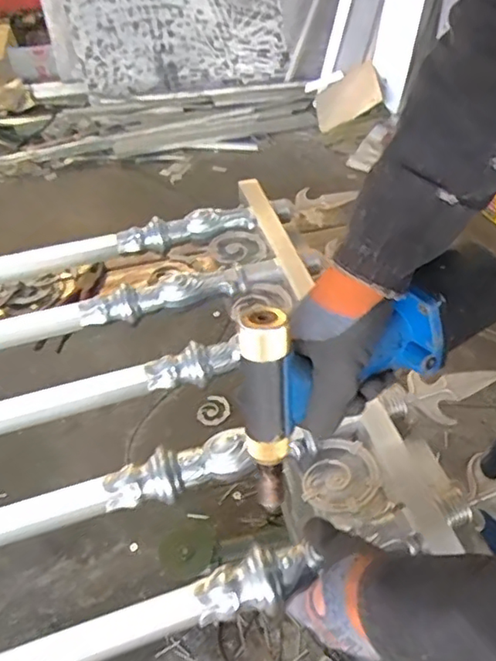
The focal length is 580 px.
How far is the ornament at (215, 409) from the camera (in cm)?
143.3
